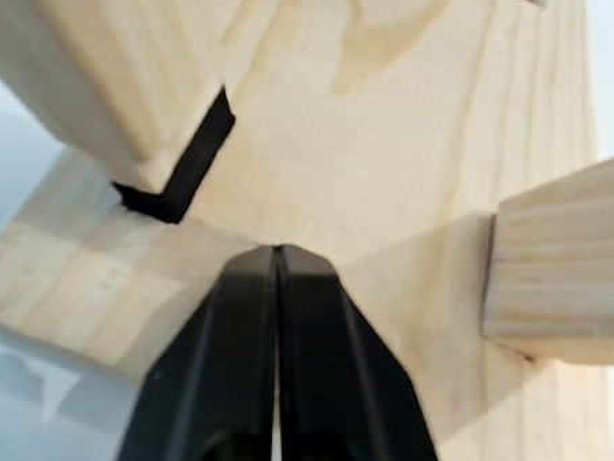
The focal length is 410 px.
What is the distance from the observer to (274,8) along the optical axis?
0.140 metres

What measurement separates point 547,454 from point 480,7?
5.87 inches

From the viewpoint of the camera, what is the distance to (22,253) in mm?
89

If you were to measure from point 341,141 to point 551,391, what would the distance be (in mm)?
83

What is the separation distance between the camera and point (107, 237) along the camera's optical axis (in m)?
0.095

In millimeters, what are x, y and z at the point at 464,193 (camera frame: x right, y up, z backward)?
(45, 10, -125)

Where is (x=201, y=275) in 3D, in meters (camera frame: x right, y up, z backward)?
(-0.025, -0.011, -0.097)

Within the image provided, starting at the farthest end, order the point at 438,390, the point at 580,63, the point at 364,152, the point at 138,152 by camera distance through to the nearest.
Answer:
1. the point at 580,63
2. the point at 364,152
3. the point at 438,390
4. the point at 138,152

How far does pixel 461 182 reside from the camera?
4.97 inches

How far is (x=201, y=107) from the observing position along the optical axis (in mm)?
94

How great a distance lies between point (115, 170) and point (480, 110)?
0.371 ft

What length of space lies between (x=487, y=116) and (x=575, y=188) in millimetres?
45

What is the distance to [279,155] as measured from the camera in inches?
4.58

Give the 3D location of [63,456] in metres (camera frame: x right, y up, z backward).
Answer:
(-0.060, -0.056, -0.096)

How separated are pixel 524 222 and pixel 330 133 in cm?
5.6

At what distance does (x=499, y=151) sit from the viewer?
13.5cm

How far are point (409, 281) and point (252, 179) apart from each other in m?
0.049

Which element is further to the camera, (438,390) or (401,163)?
(401,163)

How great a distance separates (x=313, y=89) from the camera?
0.129 meters

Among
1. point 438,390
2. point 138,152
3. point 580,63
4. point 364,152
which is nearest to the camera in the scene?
point 138,152

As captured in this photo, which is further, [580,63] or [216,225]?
[580,63]

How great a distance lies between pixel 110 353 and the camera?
85mm

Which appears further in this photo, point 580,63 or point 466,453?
point 580,63
